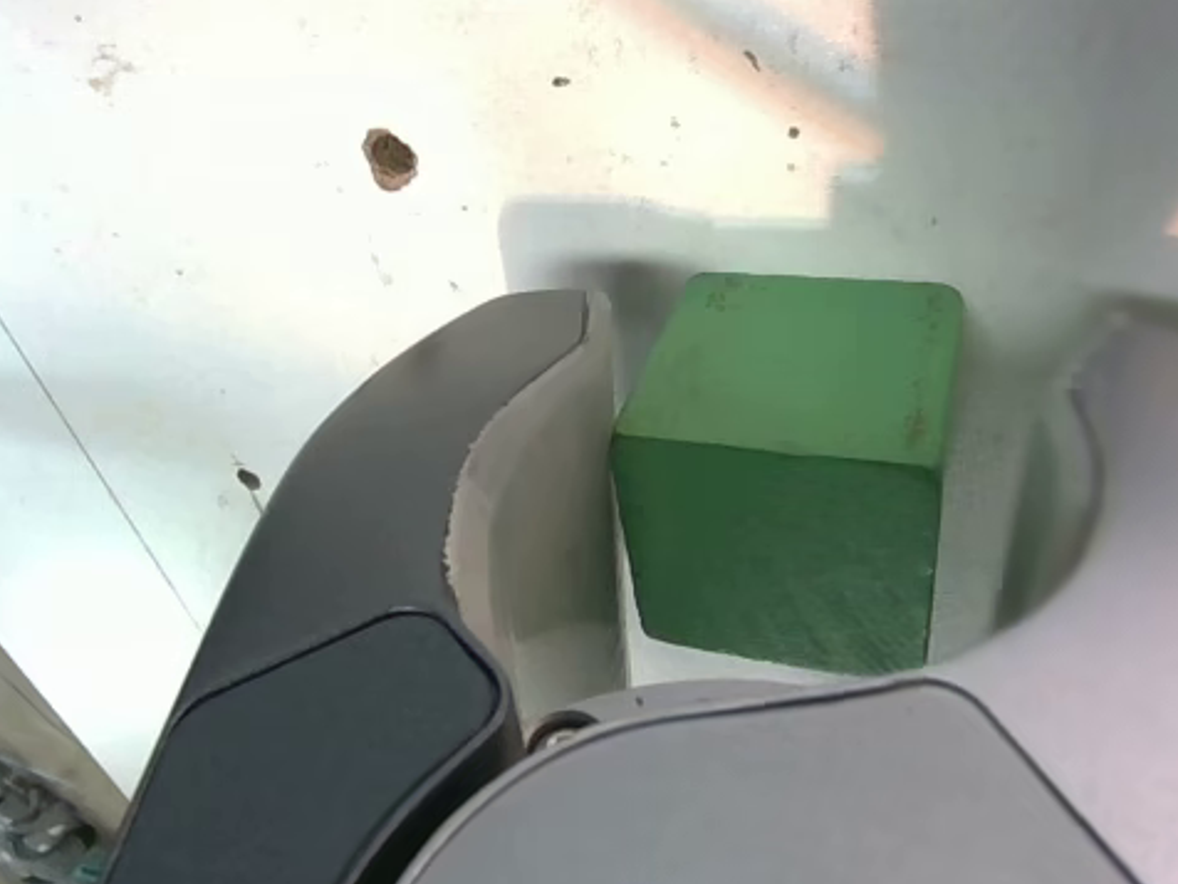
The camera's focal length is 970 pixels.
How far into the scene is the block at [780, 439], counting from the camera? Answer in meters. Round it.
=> 0.12
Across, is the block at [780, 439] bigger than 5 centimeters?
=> no
